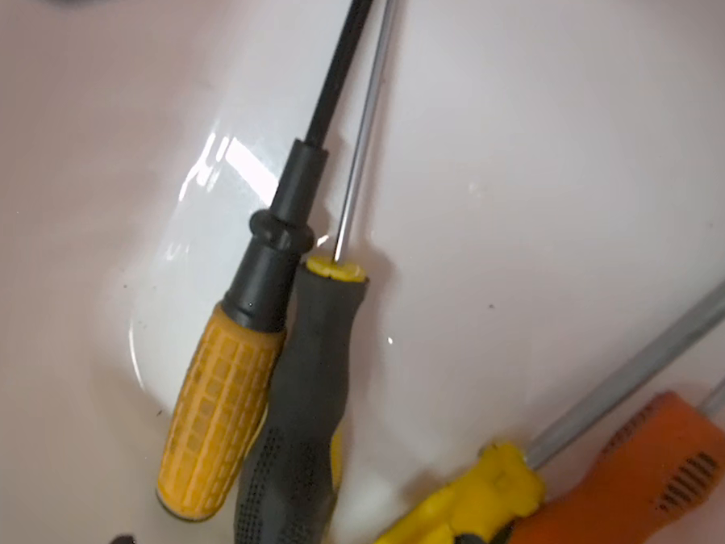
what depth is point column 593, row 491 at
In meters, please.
0.131

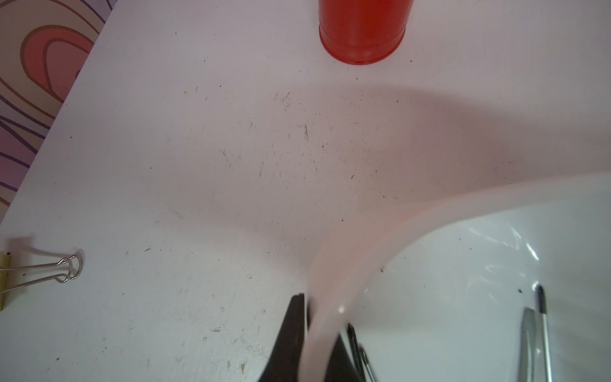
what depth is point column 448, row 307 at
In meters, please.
0.158

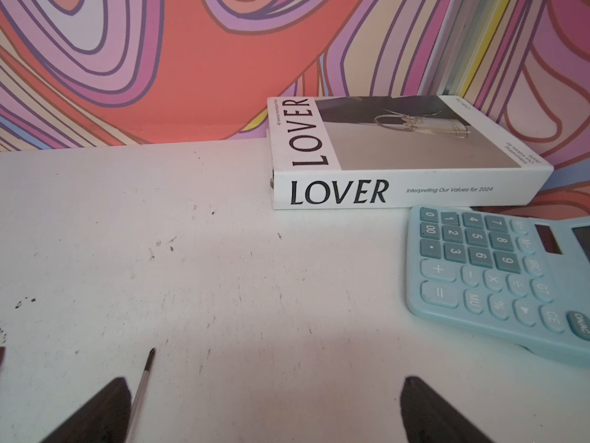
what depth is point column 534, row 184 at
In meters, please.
0.297

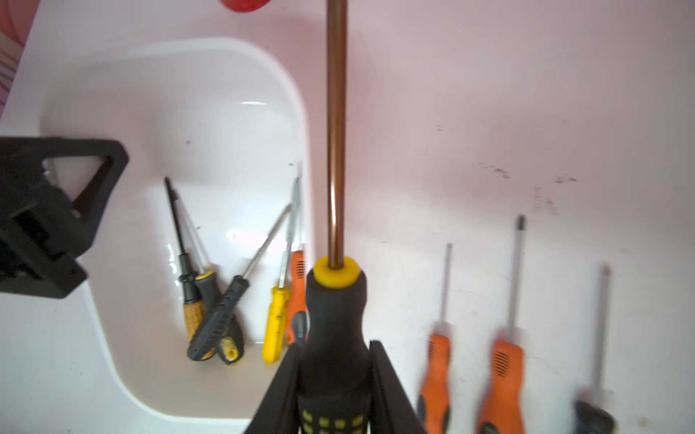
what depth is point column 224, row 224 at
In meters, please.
0.234

